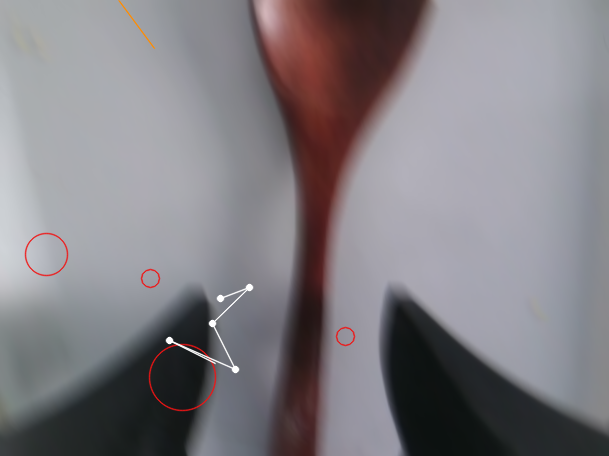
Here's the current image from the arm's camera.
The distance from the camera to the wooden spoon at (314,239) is eleven centimetres.
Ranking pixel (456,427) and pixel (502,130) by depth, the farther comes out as pixel (502,130).
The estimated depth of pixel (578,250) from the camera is fourteen centimetres.
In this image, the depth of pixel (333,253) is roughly fourteen centimetres.
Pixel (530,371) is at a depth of fifteen centimetres.
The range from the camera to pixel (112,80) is thirteen centimetres.
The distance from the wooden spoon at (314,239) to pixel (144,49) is seven centimetres.
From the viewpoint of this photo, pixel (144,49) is thirteen centimetres away.
